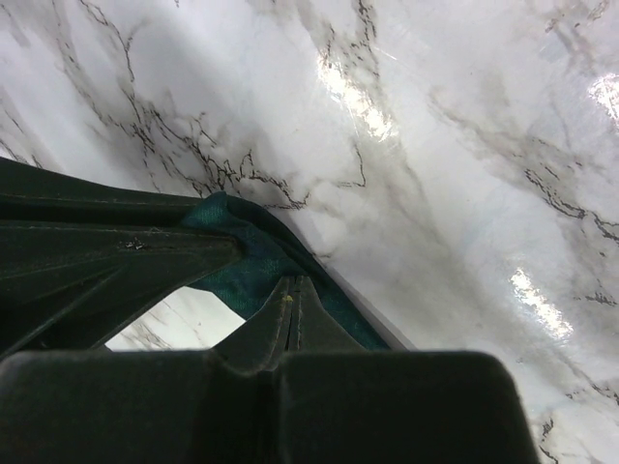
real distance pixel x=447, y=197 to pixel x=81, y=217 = 115 mm.
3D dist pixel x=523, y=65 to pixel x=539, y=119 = 15 mm.
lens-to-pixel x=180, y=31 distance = 138 mm.
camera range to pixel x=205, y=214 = 131 mm.
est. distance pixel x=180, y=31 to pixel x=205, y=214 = 69 mm.
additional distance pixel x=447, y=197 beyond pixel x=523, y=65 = 25 mm.
